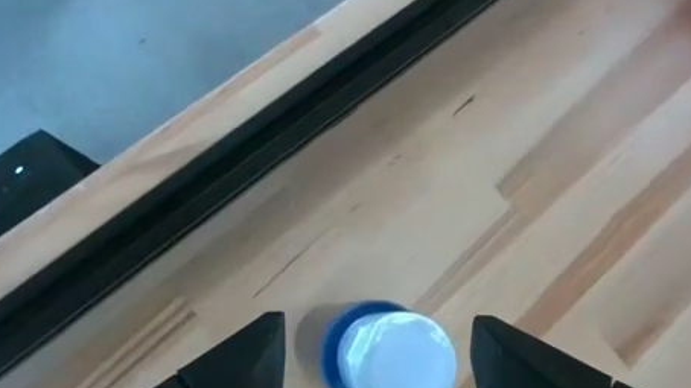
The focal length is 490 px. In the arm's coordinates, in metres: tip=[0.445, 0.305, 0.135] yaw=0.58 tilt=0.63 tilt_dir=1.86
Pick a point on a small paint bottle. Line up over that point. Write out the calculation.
Small paint bottle: pixel (396, 367)
Going straight down, the gripper lands at: (371, 348)
Error right in the image ≈ 0.006 m
Error up in the image ≈ -0.004 m
Image right, in the arm's axes = (cos(yaw), sin(yaw)) = (cos(0.58), sin(0.58)) = (0.836, 0.548)
Image up, in the arm's axes = (-sin(yaw), cos(yaw)) = (-0.548, 0.836)
Move = error right × image right + error up × image up = 0.006 × (0.836, 0.548) + (-0.004) × (-0.548, 0.836) = (0.007, 0.000) m
Target = tip + move = (0.445, 0.305) + (0.007, 0.000) = (0.452, 0.305) m
Length of the move = √(0.007² + 0.000²) = 0.007 m
Lined up before moving (within 0.02 m)? 0.007 < 0.02, so yes
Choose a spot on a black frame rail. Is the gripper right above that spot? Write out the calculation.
Black frame rail: pixel (227, 180)
Going straight down, the gripper lands at: (371, 348)
Error right in the image ≈ -0.039 m
Error up in the image ≈ 0.073 m
Image right, in the arm's axes = (cos(yaw), sin(yaw)) = (cos(0.58), sin(0.58)) = (0.836, 0.548)
Image up, in the arm's axes = (-sin(yaw), cos(yaw)) = (-0.548, 0.836)
Move = error right × image right + error up × image up = -0.039 × (0.836, 0.548) + 0.073 × (-0.548, 0.836) = (-0.073, 0.040) m
Target = tip + move = (0.445, 0.305) + (-0.073, 0.040) = (0.372, 0.345) m
Length of the move = √((-0.073)² + 0.040²) = 0.083 m
Lined up (within 0.02 m)? 0.083 ≥ 0.02, so no
